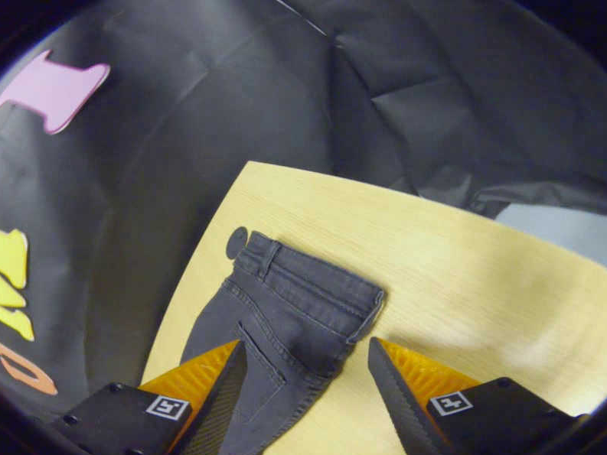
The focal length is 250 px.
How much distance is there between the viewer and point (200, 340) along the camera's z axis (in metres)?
0.26

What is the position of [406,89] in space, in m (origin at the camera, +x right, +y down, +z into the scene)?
(0.283, -0.444, 0.535)

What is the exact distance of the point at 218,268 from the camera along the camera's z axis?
372 mm

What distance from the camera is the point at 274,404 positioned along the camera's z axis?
16.3 centimetres

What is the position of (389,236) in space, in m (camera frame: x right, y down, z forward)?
(0.070, 0.008, 0.190)

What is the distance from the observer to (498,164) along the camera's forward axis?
23.51 inches

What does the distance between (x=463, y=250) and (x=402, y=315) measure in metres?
0.07

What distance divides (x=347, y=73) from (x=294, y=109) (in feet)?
0.71

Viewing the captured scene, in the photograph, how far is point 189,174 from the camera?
442 millimetres

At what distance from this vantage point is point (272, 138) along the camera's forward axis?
0.50 m

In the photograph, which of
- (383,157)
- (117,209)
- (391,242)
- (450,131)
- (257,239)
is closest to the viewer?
(391,242)

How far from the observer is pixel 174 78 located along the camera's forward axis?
337 millimetres

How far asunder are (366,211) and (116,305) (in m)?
0.55

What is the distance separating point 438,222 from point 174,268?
50.6 cm

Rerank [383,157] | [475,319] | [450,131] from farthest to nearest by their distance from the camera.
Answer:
[383,157], [450,131], [475,319]

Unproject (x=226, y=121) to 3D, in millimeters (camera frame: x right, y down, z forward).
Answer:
(-155, -248, 440)

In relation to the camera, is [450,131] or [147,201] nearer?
[147,201]

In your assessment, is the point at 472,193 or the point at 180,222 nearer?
the point at 180,222

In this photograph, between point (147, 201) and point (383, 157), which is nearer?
point (147, 201)

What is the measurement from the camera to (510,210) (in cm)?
64.4

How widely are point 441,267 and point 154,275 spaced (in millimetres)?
522

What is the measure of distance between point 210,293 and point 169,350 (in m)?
0.21

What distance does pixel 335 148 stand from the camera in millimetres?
584
